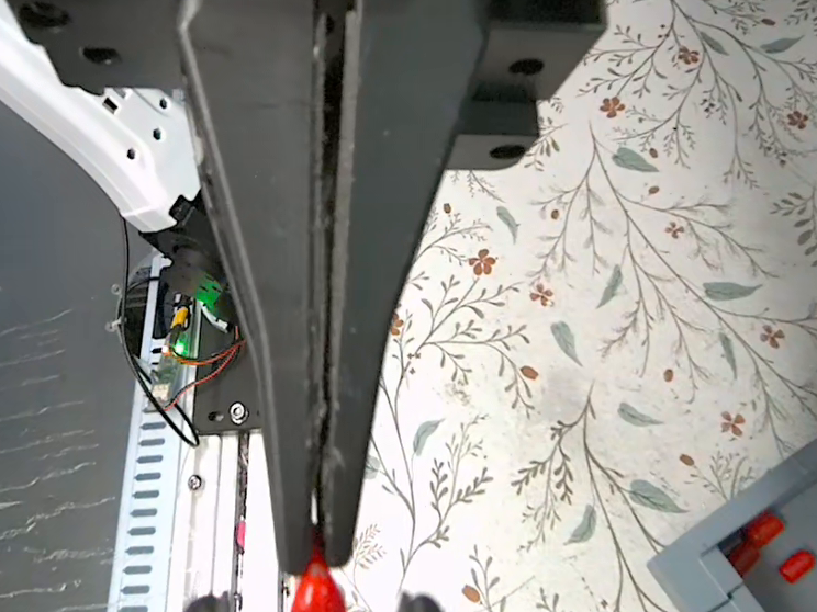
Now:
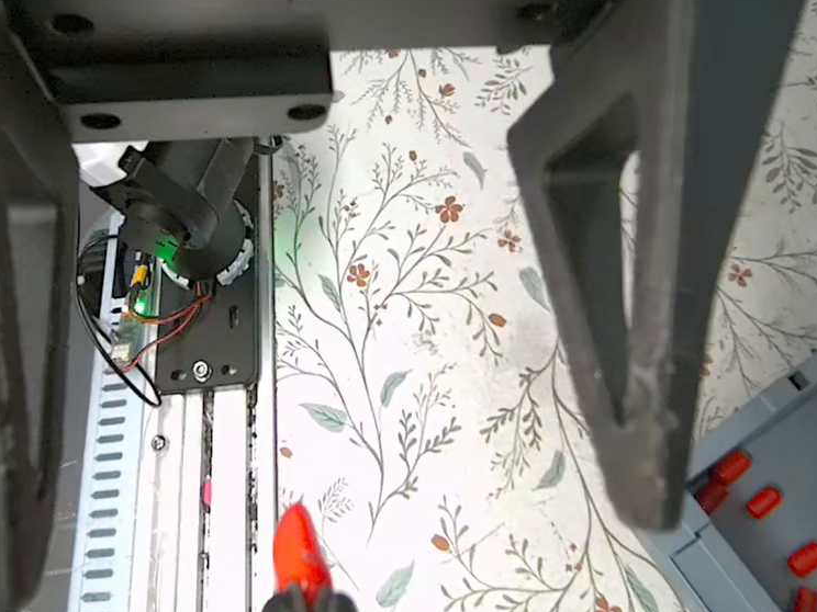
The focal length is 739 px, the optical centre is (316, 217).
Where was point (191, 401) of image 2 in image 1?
[227, 443]
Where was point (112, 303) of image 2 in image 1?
[152, 343]
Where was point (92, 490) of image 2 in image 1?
[129, 527]
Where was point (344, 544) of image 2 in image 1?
[374, 590]
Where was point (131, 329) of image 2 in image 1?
[170, 369]
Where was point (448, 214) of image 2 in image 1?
[481, 266]
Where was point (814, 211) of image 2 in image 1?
out of view
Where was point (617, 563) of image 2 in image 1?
out of view
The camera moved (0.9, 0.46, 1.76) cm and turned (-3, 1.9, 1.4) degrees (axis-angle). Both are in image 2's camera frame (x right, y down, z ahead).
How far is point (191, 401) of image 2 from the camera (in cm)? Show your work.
In image 1: (227, 443)
Lens distortion: small, but non-square pixels can throw off triangulation
Estimated depth ≈ 49.6 cm
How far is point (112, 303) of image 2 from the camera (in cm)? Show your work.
In image 1: (152, 343)
Lens distortion: small, but non-square pixels can throw off triangulation
Estimated depth ≈ 53.8 cm
